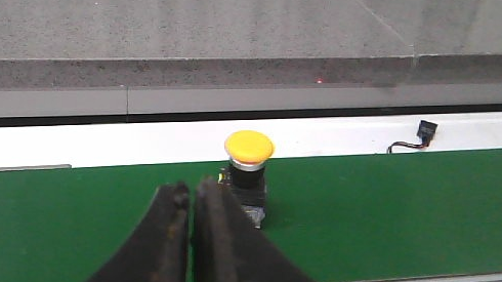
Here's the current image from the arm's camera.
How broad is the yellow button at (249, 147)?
~1.5 inches

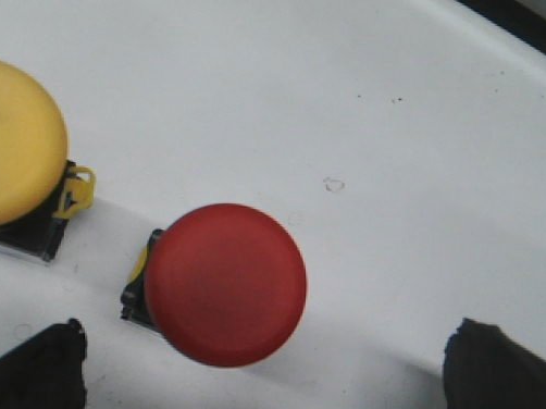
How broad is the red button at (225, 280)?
~1.5 inches

